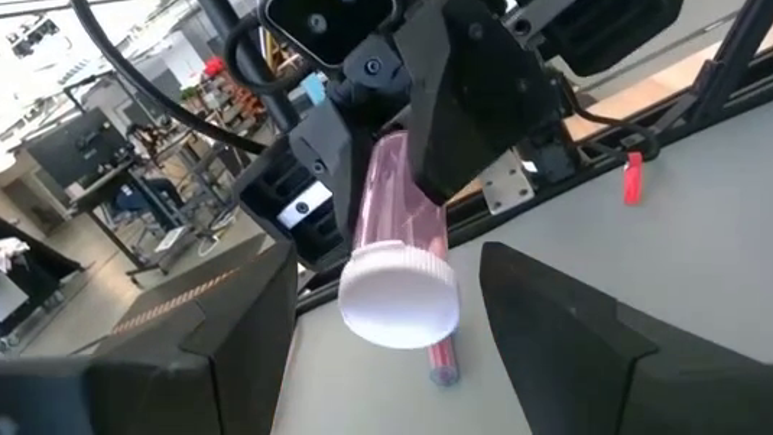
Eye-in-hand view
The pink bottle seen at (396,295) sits 0.5 inches from the gripper's fingertips.
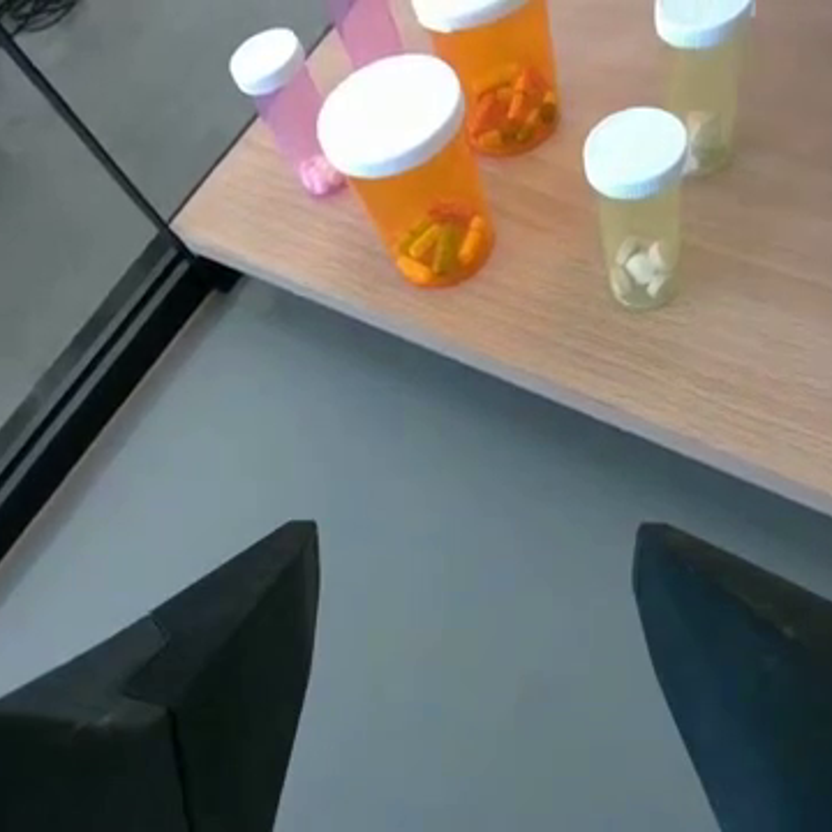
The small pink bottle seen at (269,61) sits 8.6 inches from the gripper's fingertips.
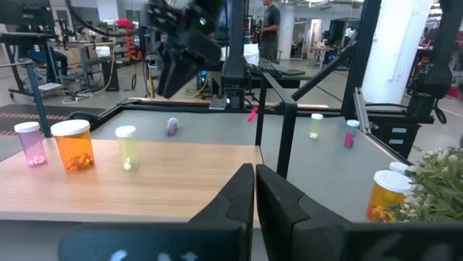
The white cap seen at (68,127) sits 13.7 inches from the gripper's fingertips.
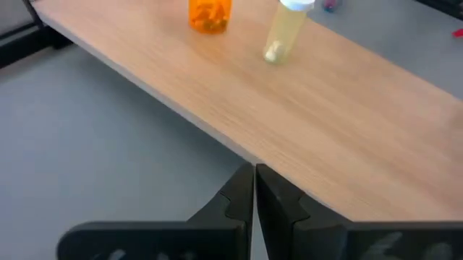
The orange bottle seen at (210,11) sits 6.5 inches from the gripper's fingertips.
